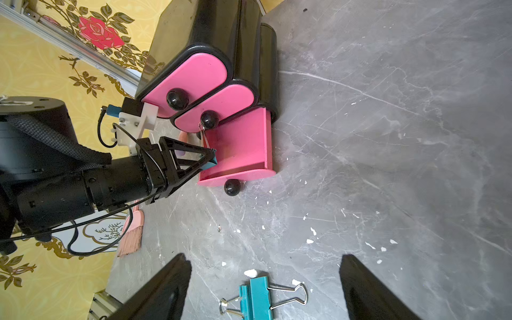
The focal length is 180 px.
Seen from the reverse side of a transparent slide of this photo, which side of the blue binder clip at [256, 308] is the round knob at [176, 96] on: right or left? right
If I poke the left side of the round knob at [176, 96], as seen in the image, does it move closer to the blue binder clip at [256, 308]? yes
